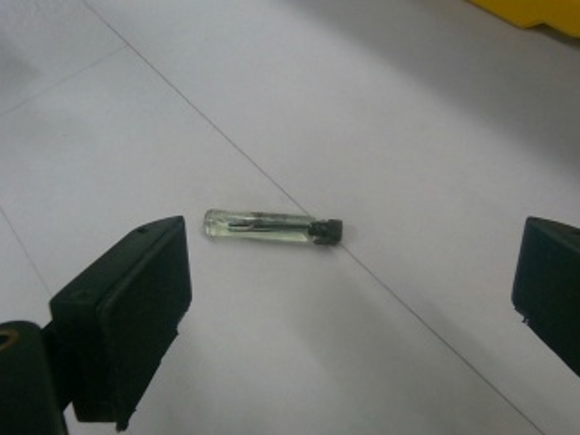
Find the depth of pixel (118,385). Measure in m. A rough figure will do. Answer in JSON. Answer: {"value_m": 0.07}
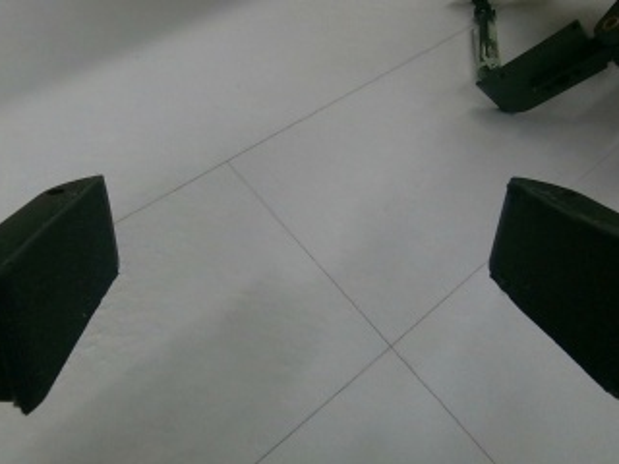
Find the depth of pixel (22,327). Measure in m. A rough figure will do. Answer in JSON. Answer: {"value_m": 0.06}
